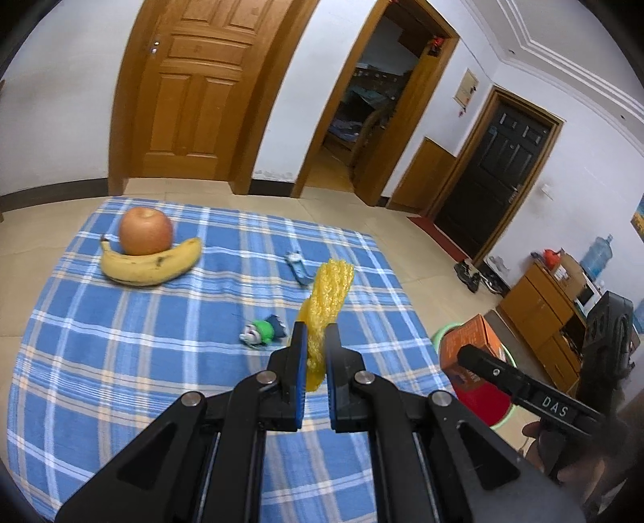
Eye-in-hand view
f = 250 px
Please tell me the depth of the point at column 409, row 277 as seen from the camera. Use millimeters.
1614mm
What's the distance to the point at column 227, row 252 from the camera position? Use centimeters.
33.2cm
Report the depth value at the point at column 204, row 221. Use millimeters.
366mm
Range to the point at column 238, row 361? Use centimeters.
22.5cm
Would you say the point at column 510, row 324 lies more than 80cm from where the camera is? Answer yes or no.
yes
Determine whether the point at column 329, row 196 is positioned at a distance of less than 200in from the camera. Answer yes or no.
yes
